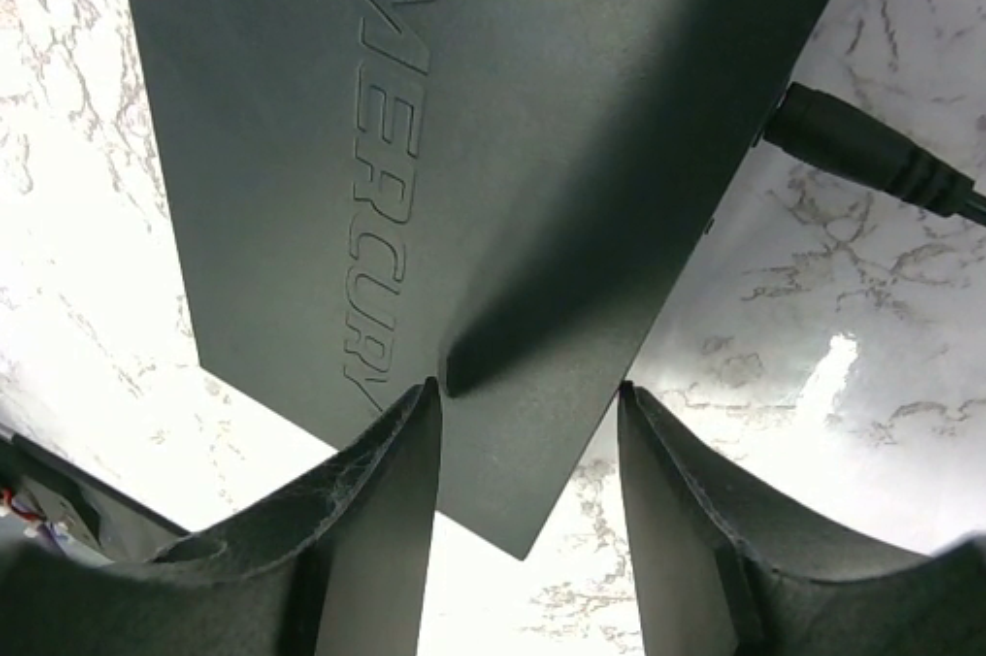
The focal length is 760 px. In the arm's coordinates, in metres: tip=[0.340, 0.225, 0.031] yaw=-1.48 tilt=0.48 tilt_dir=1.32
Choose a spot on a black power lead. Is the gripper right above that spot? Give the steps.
Black power lead: pixel (889, 181)
Spot straight below the gripper: (526, 404)
Offset right in the image ≈ 0.050 m
Offset up in the image ≈ 0.063 m
Image right, in the arm's axes = (cos(yaw), sin(yaw)) = (cos(-1.48), sin(-1.48)) = (0.091, -0.996)
Image up, in the arm's axes = (-sin(yaw), cos(yaw)) = (0.996, 0.091)
Move = offset right · image right + offset up · image up = 0.050 · (0.091, -0.996) + 0.063 · (0.996, 0.091) = (0.067, -0.044) m
New position = tip + move = (0.340, 0.225) + (0.067, -0.044) = (0.407, 0.181) m
Distance to move = √(0.067² + (-0.044)²) = 0.080 m
Lined up (within 0.02 m)? 0.080 ≥ 0.02, so no
